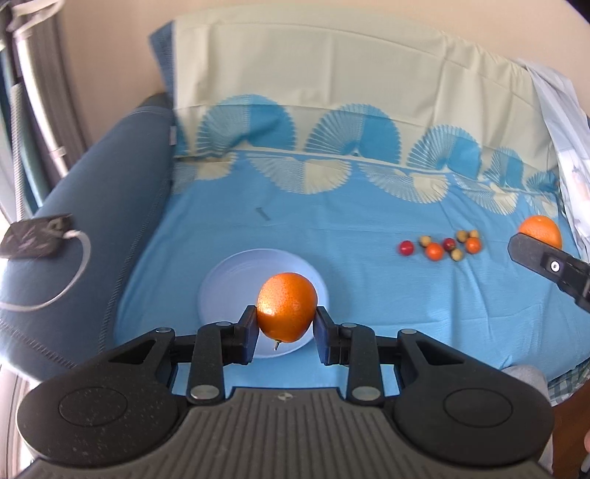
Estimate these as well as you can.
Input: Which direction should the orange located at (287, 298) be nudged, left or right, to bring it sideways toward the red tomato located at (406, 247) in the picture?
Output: right
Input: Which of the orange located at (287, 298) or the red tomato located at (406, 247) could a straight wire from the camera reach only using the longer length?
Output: the red tomato
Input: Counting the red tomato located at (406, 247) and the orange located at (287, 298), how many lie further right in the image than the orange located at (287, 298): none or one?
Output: one
